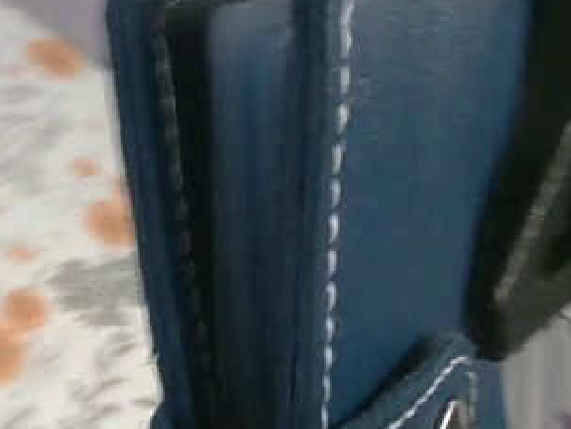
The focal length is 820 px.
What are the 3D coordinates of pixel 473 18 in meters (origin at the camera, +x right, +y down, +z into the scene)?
(0.021, -0.022, 0.094)

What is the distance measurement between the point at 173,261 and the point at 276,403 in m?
0.01

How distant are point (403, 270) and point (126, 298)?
0.48 metres

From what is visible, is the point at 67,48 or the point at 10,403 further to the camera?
the point at 67,48

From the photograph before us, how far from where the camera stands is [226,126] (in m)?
0.06

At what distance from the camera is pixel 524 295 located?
0.12 meters

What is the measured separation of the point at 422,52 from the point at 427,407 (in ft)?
0.12

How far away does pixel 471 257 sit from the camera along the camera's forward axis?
12.0cm

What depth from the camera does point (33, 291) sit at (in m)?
0.51

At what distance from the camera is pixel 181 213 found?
0.07 meters

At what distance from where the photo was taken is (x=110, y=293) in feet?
1.77

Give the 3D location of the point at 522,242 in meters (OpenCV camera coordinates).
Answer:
(0.034, 0.004, 0.123)

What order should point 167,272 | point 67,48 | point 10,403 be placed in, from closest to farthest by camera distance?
1. point 167,272
2. point 10,403
3. point 67,48

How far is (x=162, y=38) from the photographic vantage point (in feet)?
0.21

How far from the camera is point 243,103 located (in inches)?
2.51

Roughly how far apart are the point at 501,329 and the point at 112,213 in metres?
0.49

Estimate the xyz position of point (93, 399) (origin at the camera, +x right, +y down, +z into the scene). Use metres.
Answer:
(-0.115, 0.110, 0.483)

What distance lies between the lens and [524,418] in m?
0.68

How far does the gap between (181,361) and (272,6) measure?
0.03 metres

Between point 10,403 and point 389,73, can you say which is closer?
point 389,73

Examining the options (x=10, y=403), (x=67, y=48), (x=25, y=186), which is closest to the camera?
(x=10, y=403)

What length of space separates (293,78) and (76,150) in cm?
56.8
